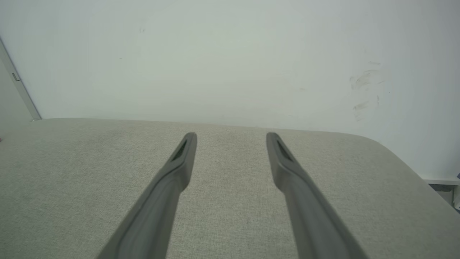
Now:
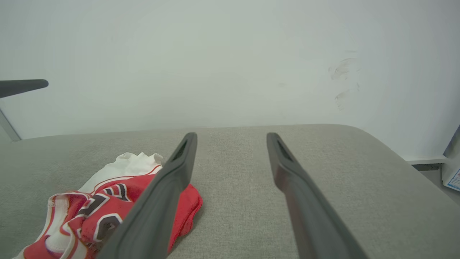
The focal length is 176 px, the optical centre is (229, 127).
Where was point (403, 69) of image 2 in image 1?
[425, 86]
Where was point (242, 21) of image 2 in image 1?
[268, 23]
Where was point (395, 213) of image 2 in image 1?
[409, 227]
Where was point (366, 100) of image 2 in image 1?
[385, 113]
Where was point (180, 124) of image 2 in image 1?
[196, 119]
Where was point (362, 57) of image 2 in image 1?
[385, 69]
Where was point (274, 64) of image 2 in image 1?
[296, 69]
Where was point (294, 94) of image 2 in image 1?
[312, 101]
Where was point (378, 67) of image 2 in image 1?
[401, 81]
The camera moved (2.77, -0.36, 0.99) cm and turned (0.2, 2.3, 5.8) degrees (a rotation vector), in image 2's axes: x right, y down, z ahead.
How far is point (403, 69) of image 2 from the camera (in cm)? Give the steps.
Match in image 1: (425, 86)
Lens distortion: too large to triangulate
Depth ≈ 55.9 cm
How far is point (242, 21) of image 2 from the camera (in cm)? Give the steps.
Match in image 1: (268, 23)
Lens distortion: small
Without the rotation = (268, 23) rotated by (-0.2, -2.3, -5.8) degrees = (250, 22)
Shift in x = 250 - 242 = 8 px, too small to triangulate
Depth ≈ 52.4 cm
